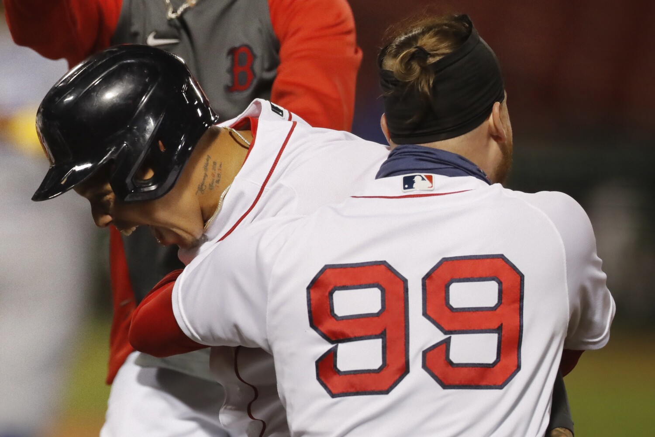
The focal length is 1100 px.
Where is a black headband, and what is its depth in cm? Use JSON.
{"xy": [449, 95], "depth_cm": 156.3}
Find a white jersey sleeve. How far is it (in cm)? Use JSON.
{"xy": [579, 271], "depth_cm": 149.8}
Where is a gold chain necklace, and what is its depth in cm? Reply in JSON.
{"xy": [228, 186], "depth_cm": 174.7}
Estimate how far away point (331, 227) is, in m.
1.48
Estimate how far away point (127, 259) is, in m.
2.21
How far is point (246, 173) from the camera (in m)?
1.73
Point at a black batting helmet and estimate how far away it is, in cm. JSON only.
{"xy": [122, 122], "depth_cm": 166.1}
